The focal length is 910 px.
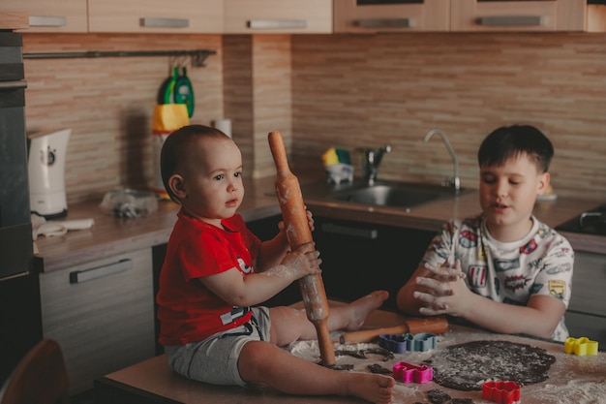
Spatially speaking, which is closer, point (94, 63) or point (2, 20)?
point (2, 20)

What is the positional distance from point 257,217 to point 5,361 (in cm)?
103

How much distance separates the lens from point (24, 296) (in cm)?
252

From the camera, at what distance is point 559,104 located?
3.31 metres

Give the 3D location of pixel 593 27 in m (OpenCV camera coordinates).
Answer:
(0.94, -0.56, 2.96)

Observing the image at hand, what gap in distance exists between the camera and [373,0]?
3.31 metres

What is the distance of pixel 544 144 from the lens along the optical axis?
7.62ft

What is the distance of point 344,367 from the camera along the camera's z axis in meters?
1.81

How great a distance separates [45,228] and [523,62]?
1.79 meters

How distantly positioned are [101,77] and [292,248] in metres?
1.78

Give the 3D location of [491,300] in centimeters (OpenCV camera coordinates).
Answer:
(42, 22, 206)

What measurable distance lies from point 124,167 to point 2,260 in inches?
44.5

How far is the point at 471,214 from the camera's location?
10.2ft

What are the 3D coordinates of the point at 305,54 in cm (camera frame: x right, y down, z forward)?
(1, -63, 391)

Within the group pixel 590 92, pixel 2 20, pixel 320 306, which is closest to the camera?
pixel 320 306

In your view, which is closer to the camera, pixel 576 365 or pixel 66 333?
pixel 576 365

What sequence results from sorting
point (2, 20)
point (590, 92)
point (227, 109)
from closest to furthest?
point (2, 20), point (590, 92), point (227, 109)

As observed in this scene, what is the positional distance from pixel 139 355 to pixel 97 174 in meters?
0.86

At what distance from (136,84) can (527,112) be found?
1476mm

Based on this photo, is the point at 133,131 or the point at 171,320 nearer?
the point at 171,320

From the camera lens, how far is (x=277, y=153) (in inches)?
71.3

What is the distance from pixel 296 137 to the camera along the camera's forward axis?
4.01 metres

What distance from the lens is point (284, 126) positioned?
156 inches
